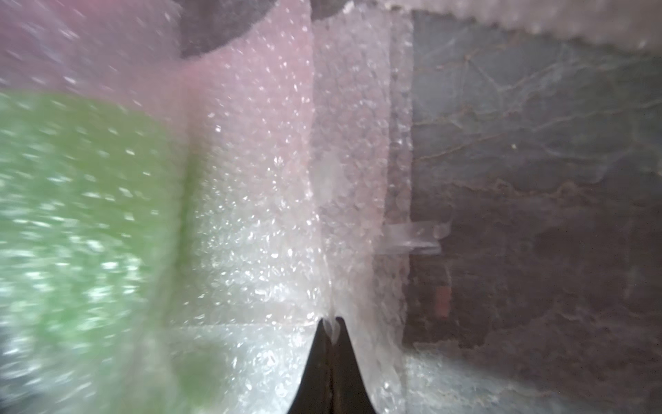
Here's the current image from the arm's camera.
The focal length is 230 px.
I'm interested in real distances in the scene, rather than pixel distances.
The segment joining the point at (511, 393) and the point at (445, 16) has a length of 16 centimetres.
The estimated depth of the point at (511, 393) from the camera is 10 centimetres.
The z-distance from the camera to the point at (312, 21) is 13 centimetres.
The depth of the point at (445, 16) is 11 centimetres.
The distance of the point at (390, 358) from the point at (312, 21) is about 17 centimetres.
